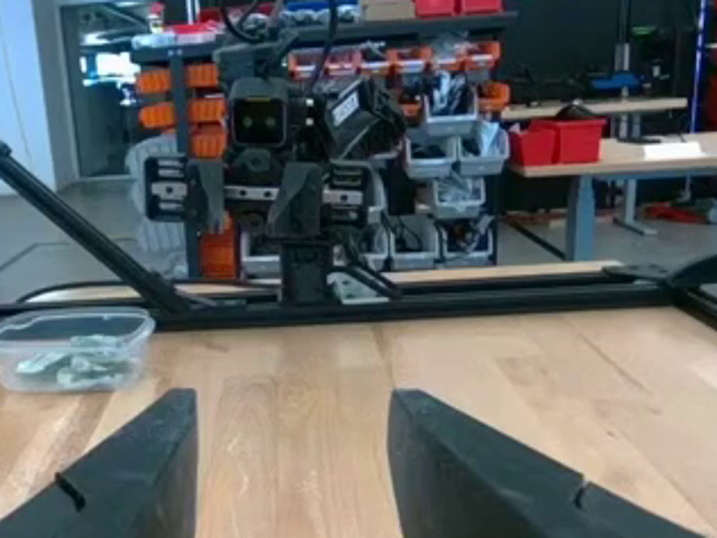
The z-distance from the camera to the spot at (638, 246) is 3.59 metres.
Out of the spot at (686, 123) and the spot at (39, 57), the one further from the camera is the spot at (39, 57).
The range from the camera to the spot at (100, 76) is 4.70 metres.
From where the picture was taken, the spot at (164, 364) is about 0.67 metres away.
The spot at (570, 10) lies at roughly 4.23 metres from the camera.
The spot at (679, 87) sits 4.16 metres from the camera.
